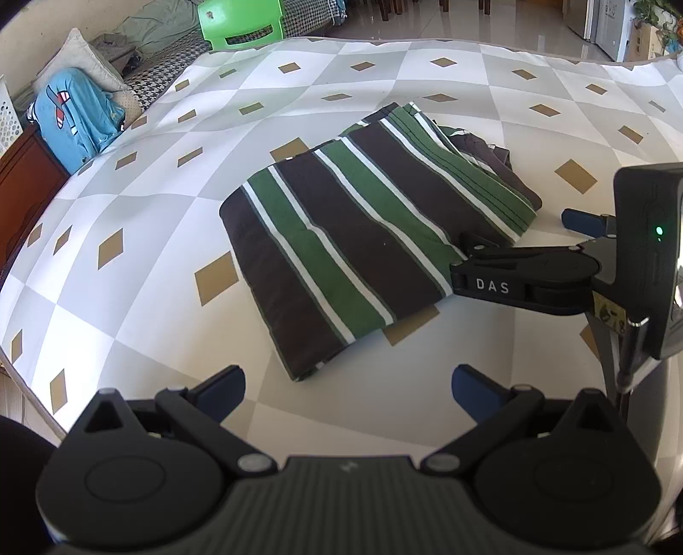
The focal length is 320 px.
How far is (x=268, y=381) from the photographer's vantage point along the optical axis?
8.77 inches

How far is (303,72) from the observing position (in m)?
0.572

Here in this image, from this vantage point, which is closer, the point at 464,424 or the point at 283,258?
the point at 464,424

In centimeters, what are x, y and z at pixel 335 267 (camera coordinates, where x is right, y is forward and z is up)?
(-1.0, 24.2, 2.1)

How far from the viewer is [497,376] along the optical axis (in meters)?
0.193

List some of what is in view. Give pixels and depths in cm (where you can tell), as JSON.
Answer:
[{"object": "checked tablecloth", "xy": [171, 171], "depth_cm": 38.9}, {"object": "blue garment", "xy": [77, 120]}, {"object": "folded shirt", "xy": [376, 239], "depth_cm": 24.2}, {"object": "wooden cabinet", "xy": [26, 179]}]

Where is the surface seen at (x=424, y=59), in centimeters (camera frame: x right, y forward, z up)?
(15.7, 51.6, 49.1)

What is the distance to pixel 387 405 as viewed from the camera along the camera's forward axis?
0.199 metres

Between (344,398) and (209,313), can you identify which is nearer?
(344,398)

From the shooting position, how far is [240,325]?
25.1 cm

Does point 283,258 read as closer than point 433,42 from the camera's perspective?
Yes

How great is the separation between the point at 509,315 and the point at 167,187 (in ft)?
1.380

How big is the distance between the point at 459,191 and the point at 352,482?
25.5 centimetres

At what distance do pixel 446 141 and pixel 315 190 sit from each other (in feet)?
0.466

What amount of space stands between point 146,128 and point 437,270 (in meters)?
0.731

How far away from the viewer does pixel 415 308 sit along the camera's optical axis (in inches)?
8.58

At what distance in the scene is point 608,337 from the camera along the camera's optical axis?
4.58 inches

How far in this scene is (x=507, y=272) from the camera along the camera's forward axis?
15.0cm
